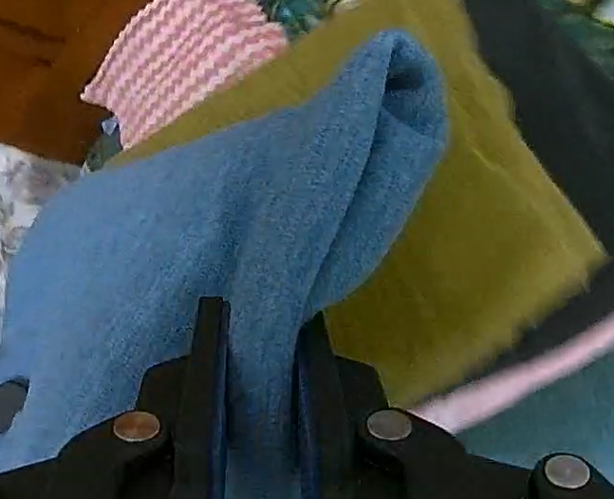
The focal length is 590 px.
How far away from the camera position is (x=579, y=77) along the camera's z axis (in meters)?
0.31

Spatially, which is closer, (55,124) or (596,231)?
(596,231)

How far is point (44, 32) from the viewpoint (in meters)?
0.50

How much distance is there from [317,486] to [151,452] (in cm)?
2.4

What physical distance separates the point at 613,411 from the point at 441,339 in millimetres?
204

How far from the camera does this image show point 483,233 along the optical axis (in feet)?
0.80

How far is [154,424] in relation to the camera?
0.08 meters

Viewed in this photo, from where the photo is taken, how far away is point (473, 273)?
9.74 inches

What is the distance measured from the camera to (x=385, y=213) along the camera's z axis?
0.410 ft

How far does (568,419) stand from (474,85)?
0.26 metres

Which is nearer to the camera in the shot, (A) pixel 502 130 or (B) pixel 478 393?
(A) pixel 502 130

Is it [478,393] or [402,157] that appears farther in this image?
[478,393]

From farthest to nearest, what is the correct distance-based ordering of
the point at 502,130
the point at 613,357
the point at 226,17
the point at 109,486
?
the point at 226,17, the point at 613,357, the point at 502,130, the point at 109,486

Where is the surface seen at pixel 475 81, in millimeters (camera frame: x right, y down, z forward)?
(80, -76, 255)

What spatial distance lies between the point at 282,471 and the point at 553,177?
0.25m

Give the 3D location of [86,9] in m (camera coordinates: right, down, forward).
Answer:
(-0.214, -0.231, 0.504)

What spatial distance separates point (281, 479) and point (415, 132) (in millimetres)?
78

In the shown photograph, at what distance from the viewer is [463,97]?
0.814ft

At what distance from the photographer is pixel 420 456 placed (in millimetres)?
77

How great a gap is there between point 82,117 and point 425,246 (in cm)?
50.0

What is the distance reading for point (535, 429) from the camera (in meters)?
0.39

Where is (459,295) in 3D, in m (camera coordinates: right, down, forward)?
(0.067, 0.021, 0.250)

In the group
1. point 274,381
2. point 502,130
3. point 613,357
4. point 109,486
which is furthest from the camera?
point 613,357
